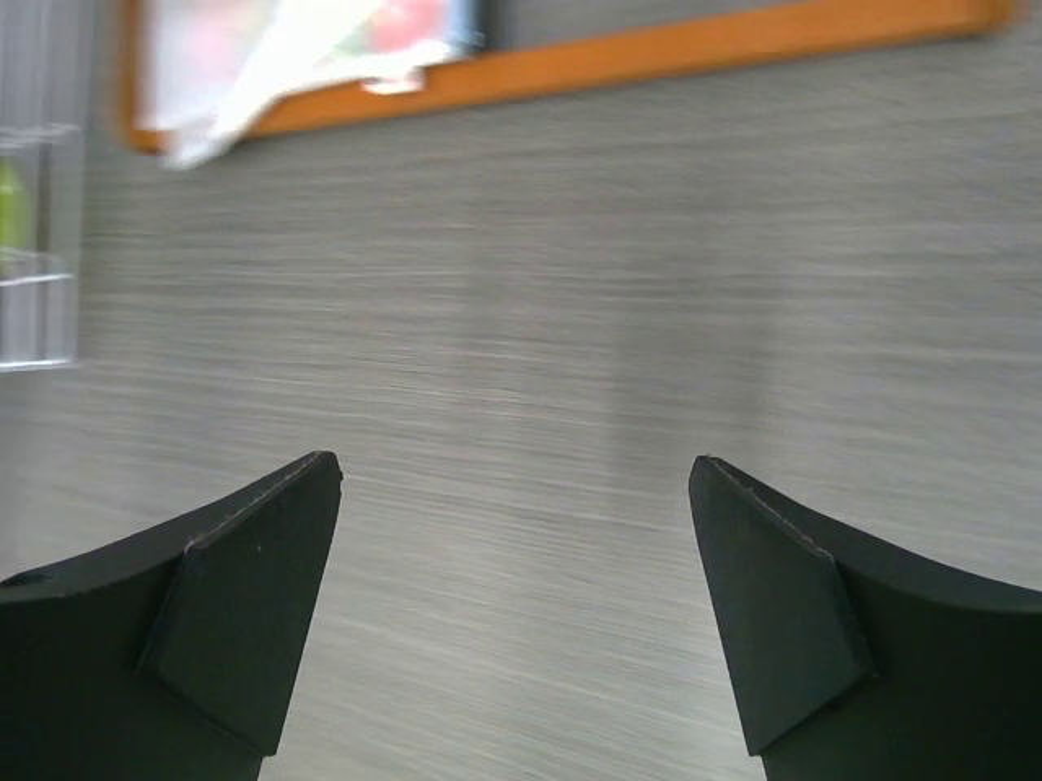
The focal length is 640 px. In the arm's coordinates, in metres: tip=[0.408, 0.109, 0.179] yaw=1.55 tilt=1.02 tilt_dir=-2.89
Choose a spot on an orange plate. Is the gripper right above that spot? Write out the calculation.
Orange plate: pixel (808, 28)
Where the gripper would land: (657, 457)
Offset right in the image ≈ 0.070 m
Offset up in the image ≈ 0.176 m
Image right, in the arm's axes = (cos(yaw), sin(yaw)) = (cos(1.55), sin(1.55)) = (0.021, 1.000)
Image up, in the arm's axes = (-sin(yaw), cos(yaw)) = (-1.000, 0.021)
Move = offset right × image right + offset up × image up = 0.070 × (0.021, 1.000) + 0.176 × (-1.000, 0.021) = (-0.175, 0.074) m
New position = tip + move = (0.408, 0.109) + (-0.175, 0.074) = (0.233, 0.183) m
Length of the move = √((-0.175)² + 0.074²) = 0.190 m
Lined up (within 0.02 m)? 0.190 ≥ 0.02, so no
